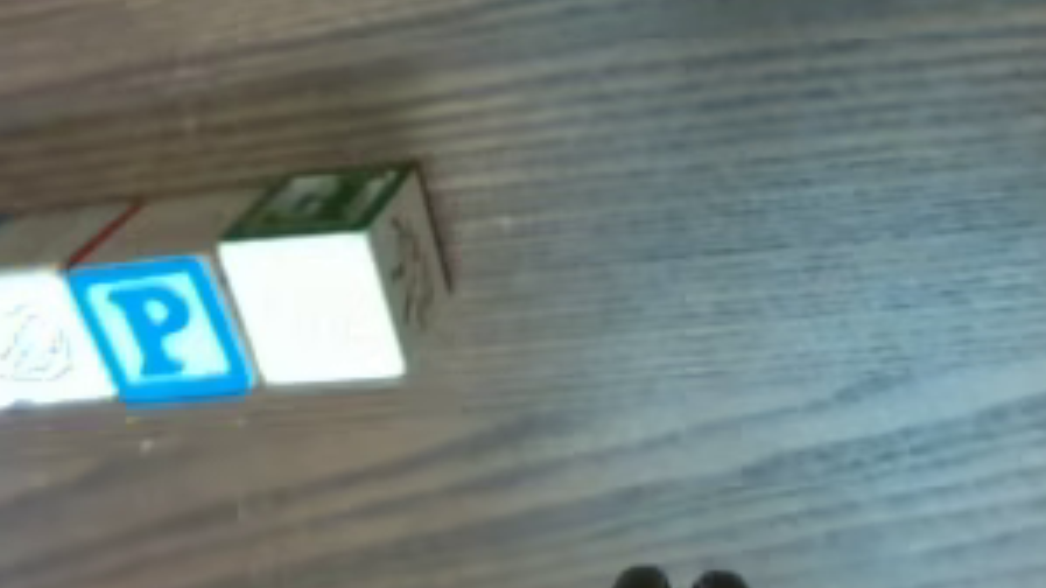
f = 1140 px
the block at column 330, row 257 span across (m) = 0.039
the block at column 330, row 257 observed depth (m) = 0.200
